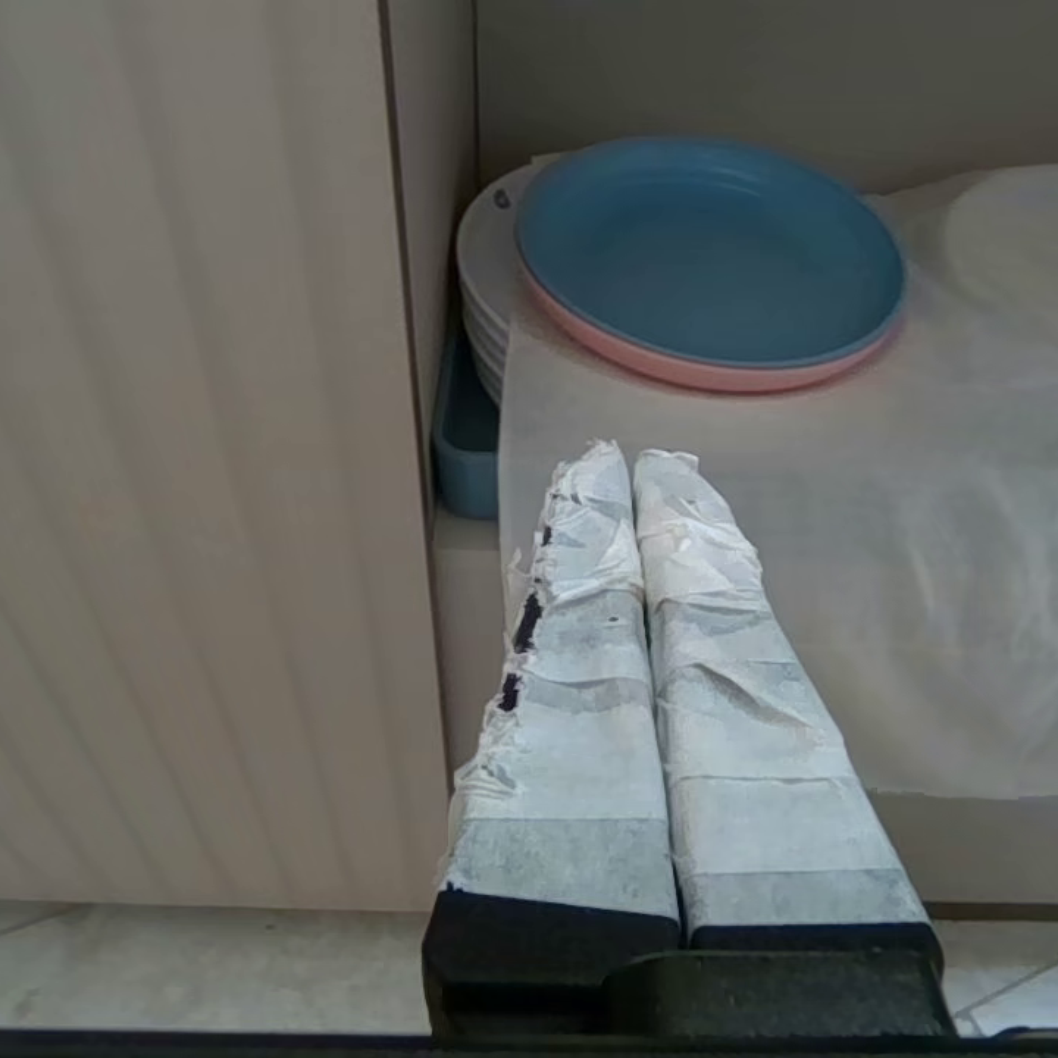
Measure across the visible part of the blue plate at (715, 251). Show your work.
Actual size: about 19.0 cm
Edge pixels: (519, 213), (902, 289)
Size in the image = sqrt((902 - 519)^2 + (289 - 213)^2) = 390 px
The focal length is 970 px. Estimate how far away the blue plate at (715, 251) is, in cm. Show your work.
Depth = focal length * actual size / size in the image = 970 * 19.0 / 390 = 47.3 cm
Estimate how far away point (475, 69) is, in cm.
61.5
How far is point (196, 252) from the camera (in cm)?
31.1
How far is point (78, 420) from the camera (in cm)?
35.9
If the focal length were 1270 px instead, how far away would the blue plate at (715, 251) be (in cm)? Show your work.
Depth = focal length * actual size / size in the image = 1270 * 19.0 / 390 = 61.9 cm
